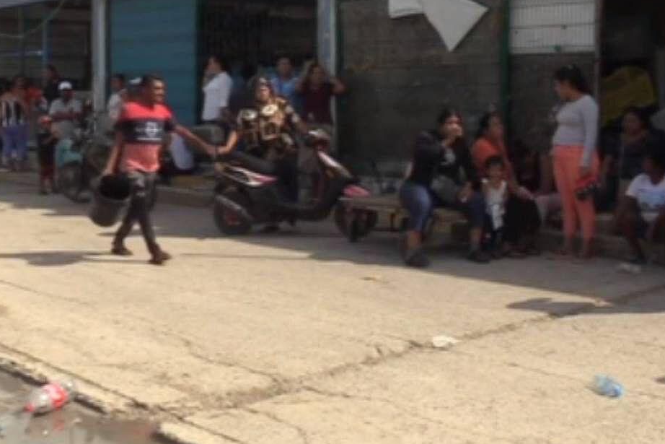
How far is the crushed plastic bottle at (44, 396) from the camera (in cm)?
592.6
